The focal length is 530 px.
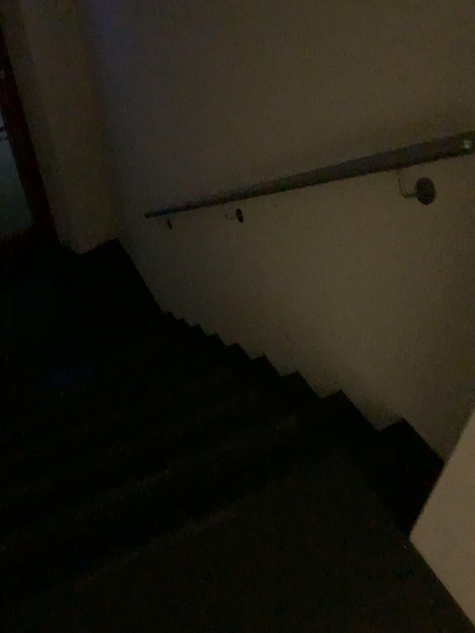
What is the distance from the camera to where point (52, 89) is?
12.2ft

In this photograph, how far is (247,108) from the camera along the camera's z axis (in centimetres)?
185

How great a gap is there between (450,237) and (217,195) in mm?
1299

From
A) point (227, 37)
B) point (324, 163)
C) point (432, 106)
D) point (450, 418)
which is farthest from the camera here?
point (227, 37)

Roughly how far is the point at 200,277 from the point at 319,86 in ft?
5.28

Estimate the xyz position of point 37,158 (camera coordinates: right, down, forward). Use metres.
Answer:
(-1.57, -1.20, 4.16)

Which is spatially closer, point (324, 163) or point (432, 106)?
point (432, 106)

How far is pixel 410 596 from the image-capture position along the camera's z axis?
1.21m

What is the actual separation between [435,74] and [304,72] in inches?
19.4

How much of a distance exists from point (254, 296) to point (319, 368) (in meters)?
0.50

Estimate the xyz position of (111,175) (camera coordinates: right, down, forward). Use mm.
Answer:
(-1040, -1116, 4375)

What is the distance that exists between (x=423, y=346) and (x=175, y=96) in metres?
1.66

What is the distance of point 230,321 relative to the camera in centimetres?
272

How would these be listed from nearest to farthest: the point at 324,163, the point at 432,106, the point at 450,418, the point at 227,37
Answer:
1. the point at 432,106
2. the point at 450,418
3. the point at 324,163
4. the point at 227,37

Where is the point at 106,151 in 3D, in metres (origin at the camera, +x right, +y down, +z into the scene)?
(-1.05, -1.28, 4.25)

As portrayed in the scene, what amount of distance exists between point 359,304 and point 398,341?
0.60 feet

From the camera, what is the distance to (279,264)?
2000mm

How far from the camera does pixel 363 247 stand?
1.49 metres

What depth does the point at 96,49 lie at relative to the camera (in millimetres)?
3424

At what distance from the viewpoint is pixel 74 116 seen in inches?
156

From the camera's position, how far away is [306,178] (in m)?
1.55

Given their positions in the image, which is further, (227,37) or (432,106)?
(227,37)
